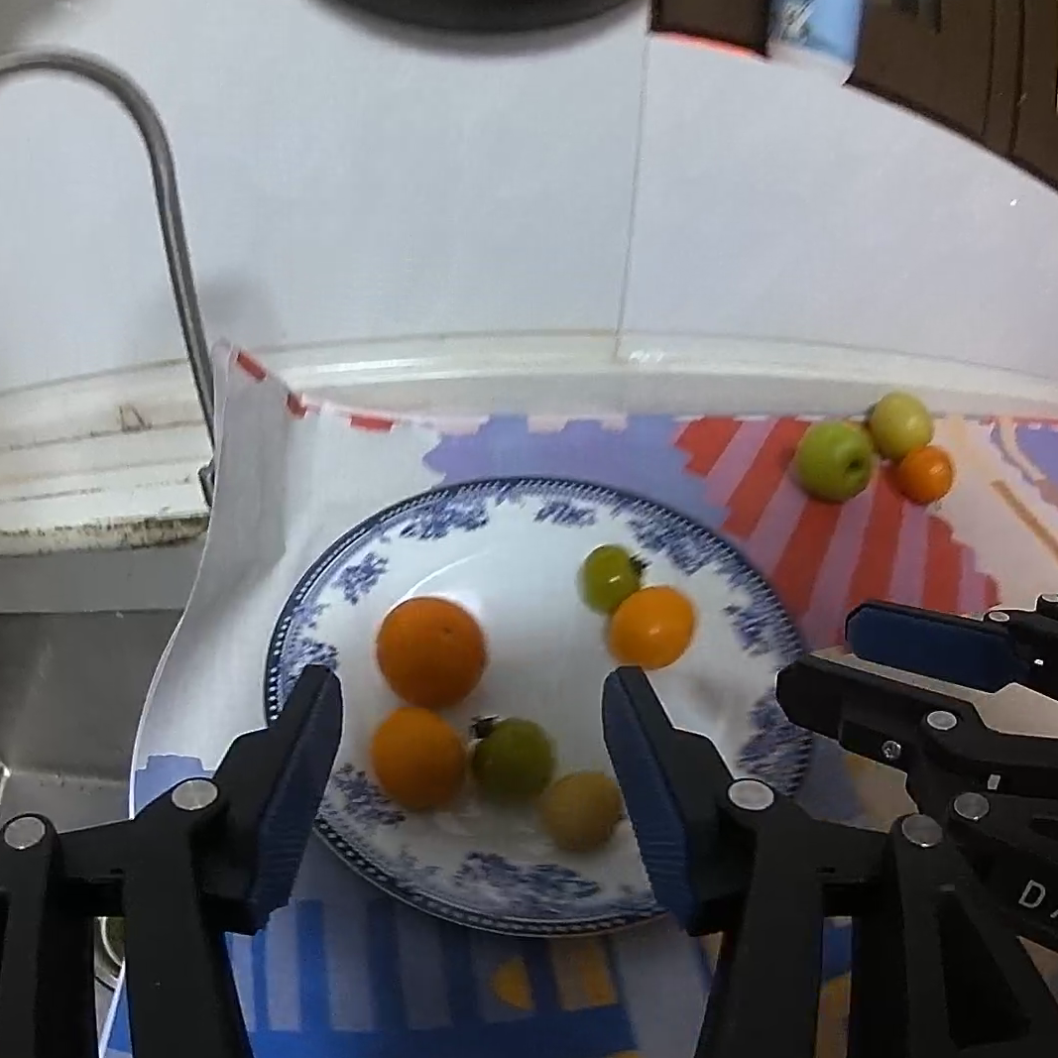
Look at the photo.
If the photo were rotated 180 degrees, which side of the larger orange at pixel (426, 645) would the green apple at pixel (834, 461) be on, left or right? Left.
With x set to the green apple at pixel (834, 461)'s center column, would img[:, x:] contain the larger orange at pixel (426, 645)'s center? No.
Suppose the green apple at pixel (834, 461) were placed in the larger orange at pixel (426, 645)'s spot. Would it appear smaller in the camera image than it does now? No.
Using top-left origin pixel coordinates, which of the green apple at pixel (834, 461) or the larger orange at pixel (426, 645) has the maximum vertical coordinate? The larger orange.
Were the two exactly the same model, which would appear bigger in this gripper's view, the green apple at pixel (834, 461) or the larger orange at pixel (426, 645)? The larger orange.
